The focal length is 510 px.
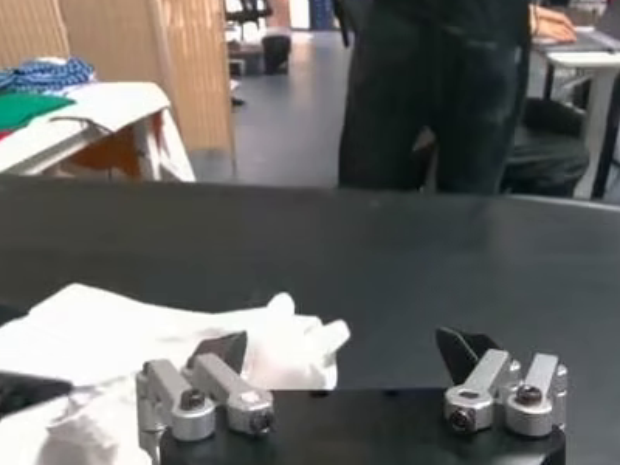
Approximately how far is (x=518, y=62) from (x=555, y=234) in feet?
1.790

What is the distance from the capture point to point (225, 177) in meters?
2.788

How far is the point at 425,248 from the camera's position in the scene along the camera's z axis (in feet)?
1.757

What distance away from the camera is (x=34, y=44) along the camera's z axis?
2.288m

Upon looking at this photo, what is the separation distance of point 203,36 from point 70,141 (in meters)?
1.701

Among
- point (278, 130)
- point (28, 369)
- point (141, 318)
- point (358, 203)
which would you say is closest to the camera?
point (28, 369)

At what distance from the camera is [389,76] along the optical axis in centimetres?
100.0

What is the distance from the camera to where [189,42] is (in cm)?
249.0

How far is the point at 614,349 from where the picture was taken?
0.392 m

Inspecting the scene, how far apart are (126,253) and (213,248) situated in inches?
3.78

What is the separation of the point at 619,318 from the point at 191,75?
8.134ft

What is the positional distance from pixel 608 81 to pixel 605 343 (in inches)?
49.60

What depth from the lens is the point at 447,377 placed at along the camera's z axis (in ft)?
1.247

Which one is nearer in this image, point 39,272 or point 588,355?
point 588,355

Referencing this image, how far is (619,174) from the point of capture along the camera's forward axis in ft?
8.153

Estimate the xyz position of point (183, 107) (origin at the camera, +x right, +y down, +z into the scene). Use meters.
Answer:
(-0.657, -0.650, 2.650)

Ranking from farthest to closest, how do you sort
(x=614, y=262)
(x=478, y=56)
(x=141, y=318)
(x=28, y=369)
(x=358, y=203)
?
1. (x=478, y=56)
2. (x=358, y=203)
3. (x=614, y=262)
4. (x=141, y=318)
5. (x=28, y=369)

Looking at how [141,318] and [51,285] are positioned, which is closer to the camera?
[141,318]

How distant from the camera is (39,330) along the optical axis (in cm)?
41.4

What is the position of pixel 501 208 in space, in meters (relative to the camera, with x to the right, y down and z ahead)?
(0.226, -0.029, 0.597)

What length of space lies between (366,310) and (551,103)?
1.463 meters

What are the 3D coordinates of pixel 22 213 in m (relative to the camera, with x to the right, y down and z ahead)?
(-0.374, -0.026, 0.667)

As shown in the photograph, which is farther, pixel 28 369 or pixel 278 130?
pixel 278 130
